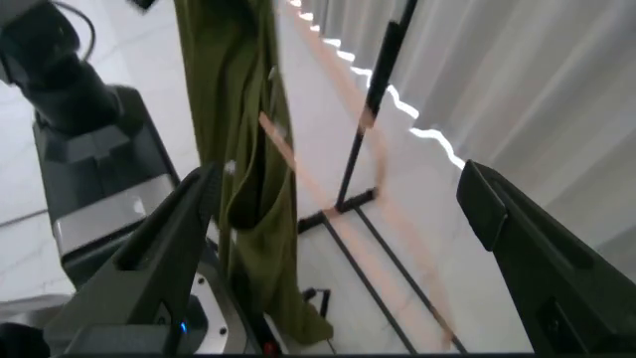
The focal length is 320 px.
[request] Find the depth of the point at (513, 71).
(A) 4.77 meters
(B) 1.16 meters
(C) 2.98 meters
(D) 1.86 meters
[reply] B
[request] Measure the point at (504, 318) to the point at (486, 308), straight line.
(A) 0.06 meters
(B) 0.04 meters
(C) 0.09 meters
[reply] A
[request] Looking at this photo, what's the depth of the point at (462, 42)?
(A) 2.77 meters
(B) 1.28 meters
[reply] B
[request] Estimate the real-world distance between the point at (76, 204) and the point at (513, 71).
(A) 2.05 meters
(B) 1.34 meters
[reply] B
